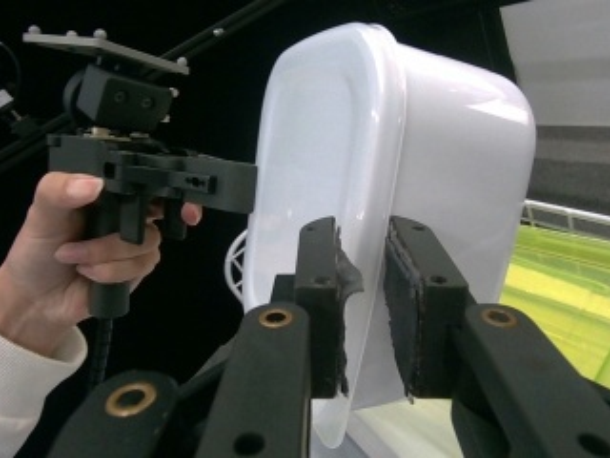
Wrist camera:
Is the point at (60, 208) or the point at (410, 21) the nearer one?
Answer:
The point at (60, 208)
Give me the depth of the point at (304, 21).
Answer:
About 1.187 meters
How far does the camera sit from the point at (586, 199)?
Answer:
About 1.467 meters
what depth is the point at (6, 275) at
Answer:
About 0.256 meters
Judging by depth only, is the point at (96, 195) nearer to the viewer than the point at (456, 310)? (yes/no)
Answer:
No
